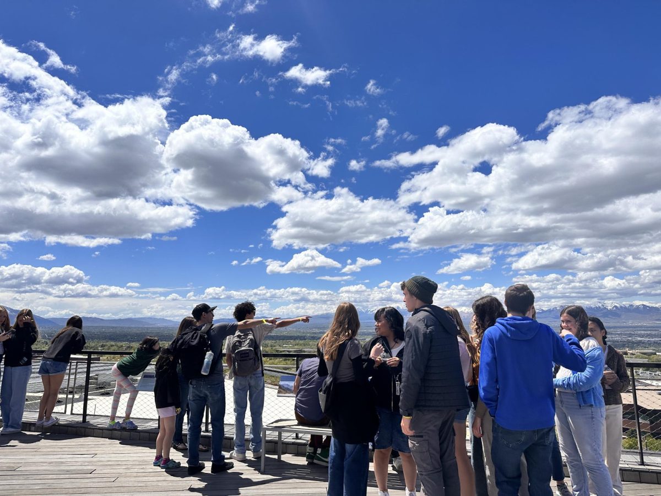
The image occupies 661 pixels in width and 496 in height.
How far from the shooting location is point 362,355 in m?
3.08

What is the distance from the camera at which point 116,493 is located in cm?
369

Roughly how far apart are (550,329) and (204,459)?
13.1 feet

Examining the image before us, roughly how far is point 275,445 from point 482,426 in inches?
106

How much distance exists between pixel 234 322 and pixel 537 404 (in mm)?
3019

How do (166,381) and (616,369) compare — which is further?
(166,381)

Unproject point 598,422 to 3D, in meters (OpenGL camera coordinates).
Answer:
(2.01, -1.31, -3.02)

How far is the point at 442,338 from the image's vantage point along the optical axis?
9.29ft

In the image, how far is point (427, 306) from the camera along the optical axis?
2969 mm

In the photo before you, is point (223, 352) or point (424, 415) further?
point (223, 352)

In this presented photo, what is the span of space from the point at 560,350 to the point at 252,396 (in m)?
3.35

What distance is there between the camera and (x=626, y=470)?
4.03 m

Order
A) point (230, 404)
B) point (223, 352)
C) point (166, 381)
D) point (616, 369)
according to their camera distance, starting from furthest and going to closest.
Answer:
1. point (230, 404)
2. point (223, 352)
3. point (166, 381)
4. point (616, 369)

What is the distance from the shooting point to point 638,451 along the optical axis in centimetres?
437

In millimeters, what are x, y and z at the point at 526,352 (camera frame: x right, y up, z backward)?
(1270, -681, -2609)

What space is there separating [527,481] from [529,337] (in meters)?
1.15

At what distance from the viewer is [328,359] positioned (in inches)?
122

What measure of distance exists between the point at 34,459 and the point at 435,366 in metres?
4.78

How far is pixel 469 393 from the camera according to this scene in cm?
320

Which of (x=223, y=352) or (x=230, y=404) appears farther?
(x=230, y=404)

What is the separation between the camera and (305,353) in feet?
16.7

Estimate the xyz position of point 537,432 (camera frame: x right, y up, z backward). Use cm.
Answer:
(133, -118, -258)

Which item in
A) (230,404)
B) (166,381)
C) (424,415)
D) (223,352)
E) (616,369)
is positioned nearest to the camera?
(424,415)
